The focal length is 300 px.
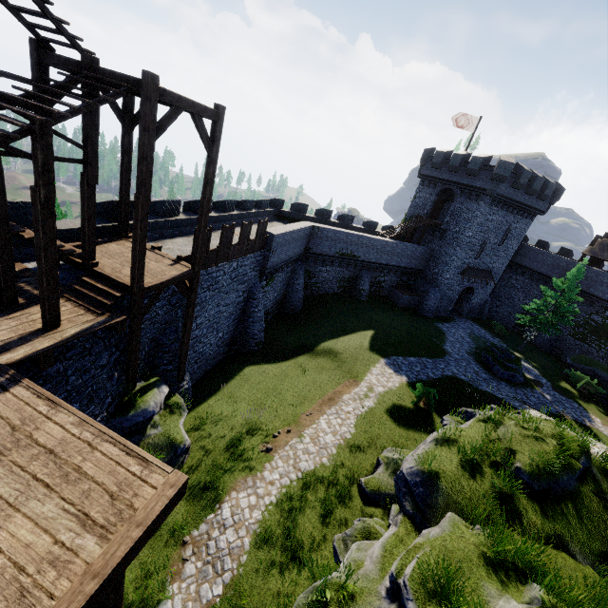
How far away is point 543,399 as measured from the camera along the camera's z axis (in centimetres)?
2477

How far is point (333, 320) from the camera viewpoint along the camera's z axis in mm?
28484

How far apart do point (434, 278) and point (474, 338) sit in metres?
7.86

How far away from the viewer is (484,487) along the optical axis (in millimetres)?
8953

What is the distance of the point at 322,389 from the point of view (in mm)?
19469

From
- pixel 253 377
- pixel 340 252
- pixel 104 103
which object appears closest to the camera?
pixel 104 103

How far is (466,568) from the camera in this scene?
659 cm

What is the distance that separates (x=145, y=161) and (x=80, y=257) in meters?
4.25

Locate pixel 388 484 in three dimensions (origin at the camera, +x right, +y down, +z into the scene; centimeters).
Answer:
(352, 757, 1271)

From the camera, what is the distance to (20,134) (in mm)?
5996

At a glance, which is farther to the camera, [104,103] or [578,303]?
[578,303]

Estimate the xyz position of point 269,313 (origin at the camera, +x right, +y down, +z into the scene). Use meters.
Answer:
(-3.19, 0.92, 27.97)

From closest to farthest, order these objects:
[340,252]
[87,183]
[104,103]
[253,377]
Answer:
[104,103] → [87,183] → [253,377] → [340,252]

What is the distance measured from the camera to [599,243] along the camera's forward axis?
3431cm

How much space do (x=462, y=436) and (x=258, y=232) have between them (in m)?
15.0

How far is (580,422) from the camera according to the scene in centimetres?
2350

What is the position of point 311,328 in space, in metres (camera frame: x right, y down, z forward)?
(0.64, 2.18, 27.33)

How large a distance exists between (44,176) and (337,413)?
15195mm

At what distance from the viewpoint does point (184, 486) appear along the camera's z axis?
18.8 feet

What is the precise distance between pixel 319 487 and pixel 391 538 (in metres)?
4.85

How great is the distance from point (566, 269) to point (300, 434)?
3885 centimetres

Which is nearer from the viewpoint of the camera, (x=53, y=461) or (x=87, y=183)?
(x=53, y=461)

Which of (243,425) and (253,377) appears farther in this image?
(253,377)
